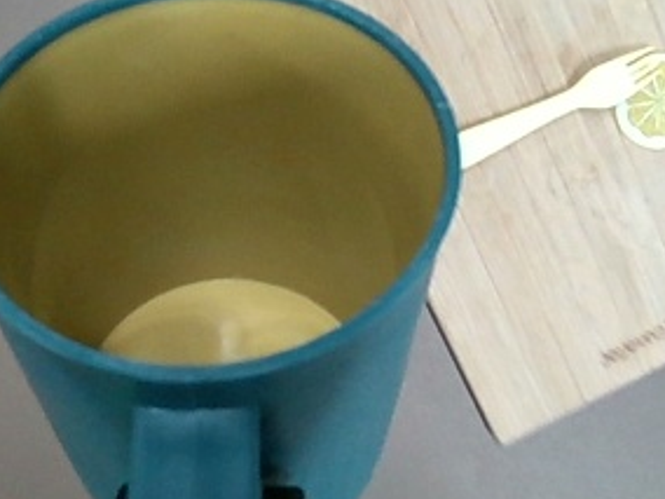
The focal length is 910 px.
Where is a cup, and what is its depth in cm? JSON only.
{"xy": [200, 179], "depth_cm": 20.1}
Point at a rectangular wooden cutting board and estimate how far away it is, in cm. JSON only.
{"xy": [600, 256], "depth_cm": 58.7}
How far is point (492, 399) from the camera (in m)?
0.606
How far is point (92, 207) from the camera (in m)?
0.192
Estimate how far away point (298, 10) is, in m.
0.163
